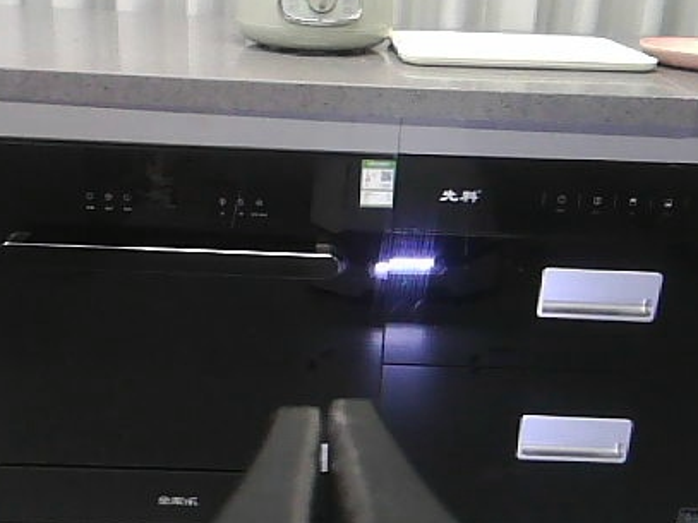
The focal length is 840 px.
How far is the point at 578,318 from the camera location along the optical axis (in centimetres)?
119.9

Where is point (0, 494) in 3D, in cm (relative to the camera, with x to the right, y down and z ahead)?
(-52.1, 34.9, 127.3)

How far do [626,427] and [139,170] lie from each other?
0.787m

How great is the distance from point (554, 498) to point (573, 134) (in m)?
0.570

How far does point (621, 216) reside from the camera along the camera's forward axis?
114.2 centimetres

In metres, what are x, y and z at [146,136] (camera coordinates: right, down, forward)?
(-0.257, -0.159, 1.073)

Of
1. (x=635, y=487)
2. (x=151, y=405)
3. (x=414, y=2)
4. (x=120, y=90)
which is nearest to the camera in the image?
(x=120, y=90)

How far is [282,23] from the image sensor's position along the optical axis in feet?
3.958

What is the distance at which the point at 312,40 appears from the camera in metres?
1.214

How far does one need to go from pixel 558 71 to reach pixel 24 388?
2.857 ft

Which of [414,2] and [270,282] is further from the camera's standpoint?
[414,2]

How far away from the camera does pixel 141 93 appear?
1047 mm

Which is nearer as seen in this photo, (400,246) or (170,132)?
(170,132)

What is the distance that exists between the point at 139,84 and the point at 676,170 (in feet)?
2.266

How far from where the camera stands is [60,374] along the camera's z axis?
3.912 feet

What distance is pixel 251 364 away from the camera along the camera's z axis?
1203 mm

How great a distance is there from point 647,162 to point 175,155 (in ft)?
1.984

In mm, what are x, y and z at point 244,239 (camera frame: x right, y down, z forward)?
(-140, -30, 1136)

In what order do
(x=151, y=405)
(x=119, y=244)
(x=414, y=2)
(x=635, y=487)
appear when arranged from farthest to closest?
(x=414, y=2) → (x=635, y=487) → (x=151, y=405) → (x=119, y=244)

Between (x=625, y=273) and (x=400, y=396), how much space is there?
0.355 meters

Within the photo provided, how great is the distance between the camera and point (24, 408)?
47.74 inches

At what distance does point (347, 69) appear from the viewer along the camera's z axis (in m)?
1.151
